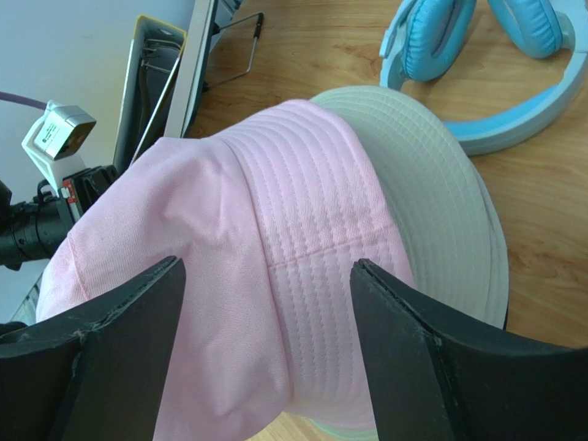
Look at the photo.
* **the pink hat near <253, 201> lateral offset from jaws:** 5 mm to the left
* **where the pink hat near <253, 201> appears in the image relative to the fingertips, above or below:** above
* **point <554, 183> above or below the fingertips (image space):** above
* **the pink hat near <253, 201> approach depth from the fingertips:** 43 mm
